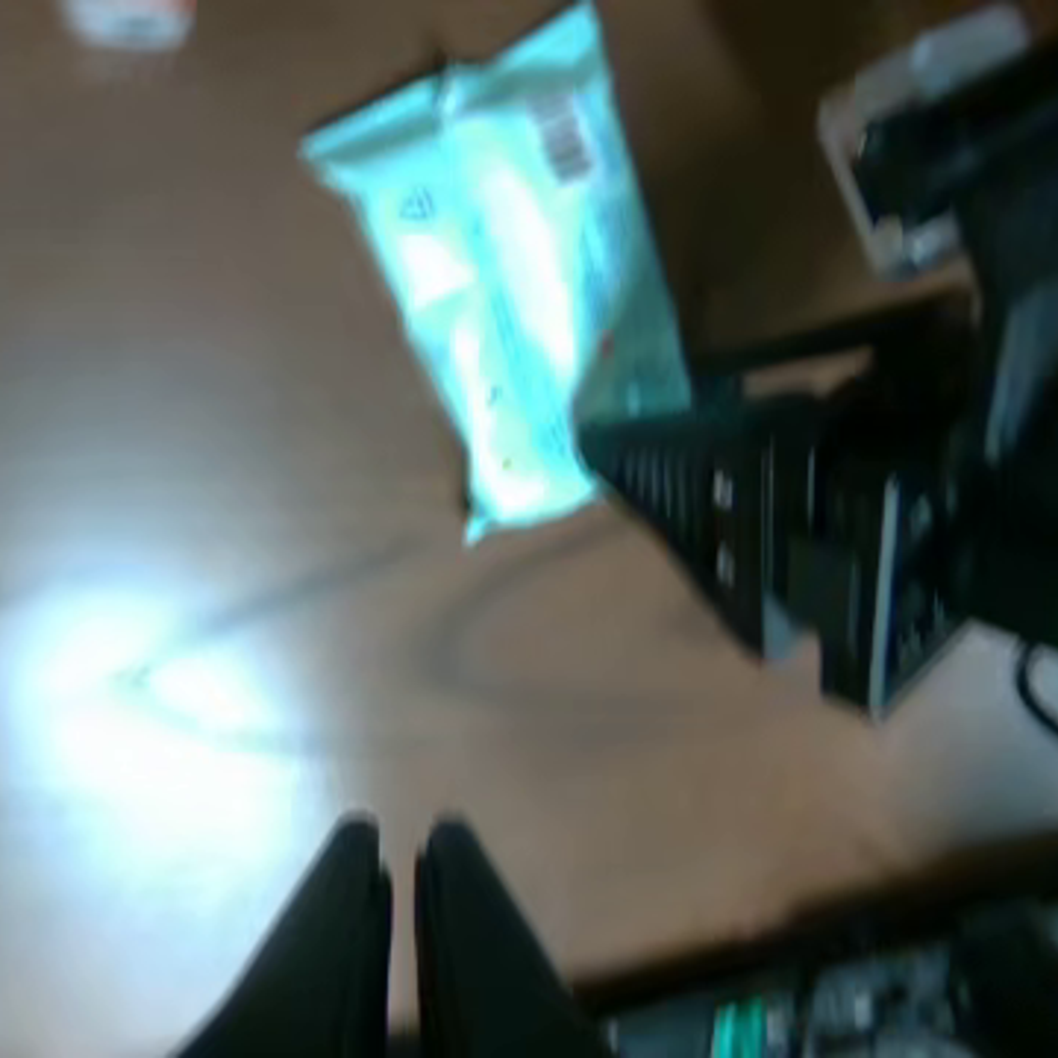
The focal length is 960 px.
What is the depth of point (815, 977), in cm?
40.2
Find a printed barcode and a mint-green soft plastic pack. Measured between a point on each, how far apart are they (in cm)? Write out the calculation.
Printed barcode: at (556, 119), depth ≈ 25.5 cm
Mint-green soft plastic pack: at (480, 166), depth ≈ 25.6 cm
Gap across the image ≈ 2.4 cm
Depth gap = 25.6 - 25.5 = 0.1 cm
Distance = sqrt(gap across the image^2 + depth gap^2) = sqrt(2.4^2 + 0.1^2) = 2.4 cm
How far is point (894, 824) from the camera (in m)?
0.414
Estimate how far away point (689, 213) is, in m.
0.289
